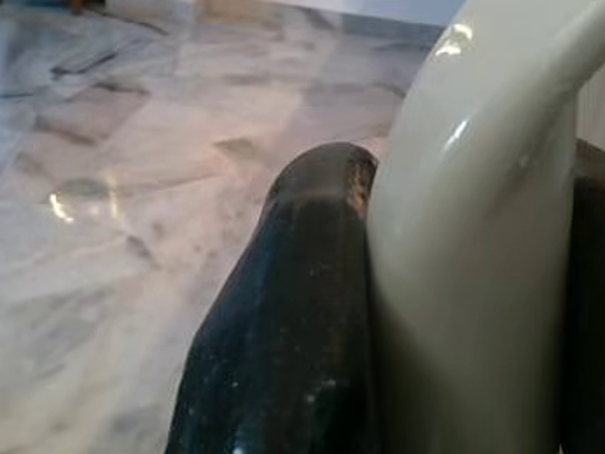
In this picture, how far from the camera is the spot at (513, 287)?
About 2.5 inches.

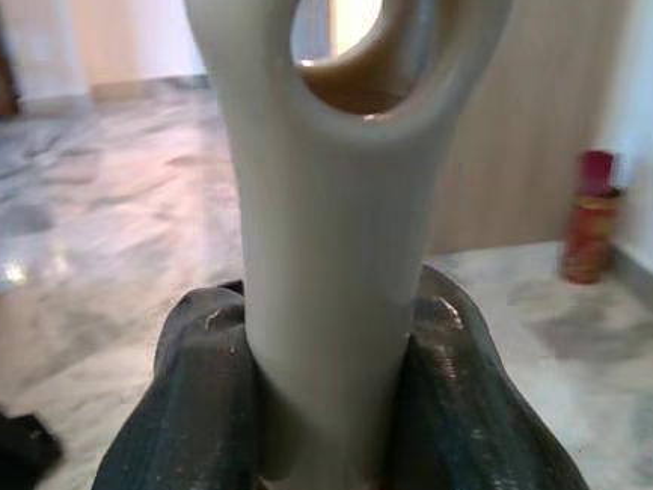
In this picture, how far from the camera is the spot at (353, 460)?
About 3.1 inches.

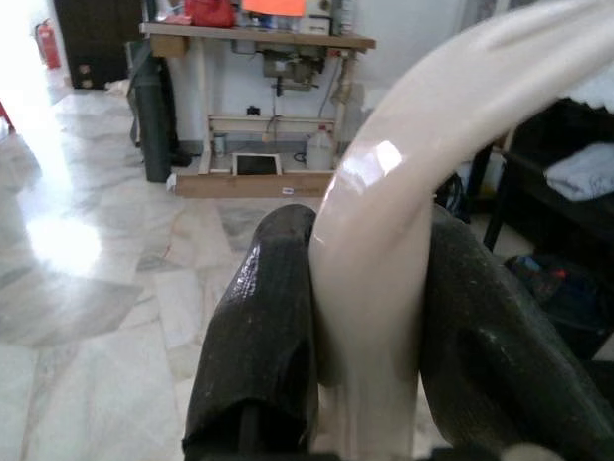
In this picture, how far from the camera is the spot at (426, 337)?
About 2.8 inches.

